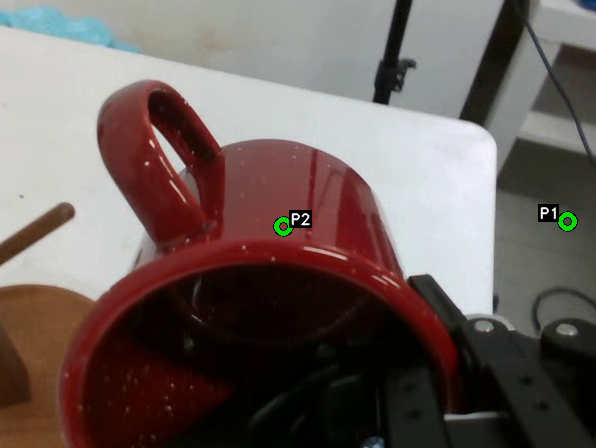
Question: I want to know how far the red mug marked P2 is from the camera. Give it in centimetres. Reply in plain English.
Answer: Around 13.6 cm.

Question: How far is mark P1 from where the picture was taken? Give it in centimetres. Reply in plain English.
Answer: Its depth is about 156.5 cm.

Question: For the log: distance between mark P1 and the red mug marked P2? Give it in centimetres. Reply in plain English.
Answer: I get 157.0 cm.

